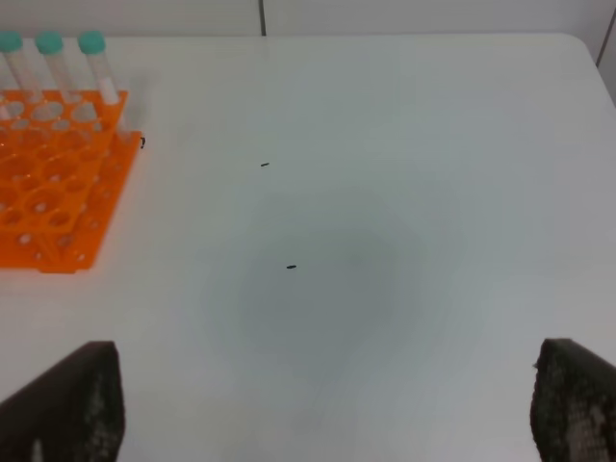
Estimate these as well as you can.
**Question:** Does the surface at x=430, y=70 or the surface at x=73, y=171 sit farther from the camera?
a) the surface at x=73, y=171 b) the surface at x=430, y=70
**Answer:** b

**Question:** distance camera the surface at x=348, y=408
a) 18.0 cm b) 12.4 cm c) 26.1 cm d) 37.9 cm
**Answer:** d

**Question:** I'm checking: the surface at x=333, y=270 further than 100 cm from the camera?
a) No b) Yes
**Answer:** a

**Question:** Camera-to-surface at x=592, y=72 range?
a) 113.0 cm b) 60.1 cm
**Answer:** b

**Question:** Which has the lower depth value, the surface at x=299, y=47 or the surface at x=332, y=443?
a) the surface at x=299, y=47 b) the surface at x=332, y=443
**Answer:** b

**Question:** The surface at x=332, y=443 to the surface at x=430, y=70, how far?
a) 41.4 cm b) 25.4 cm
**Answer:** a

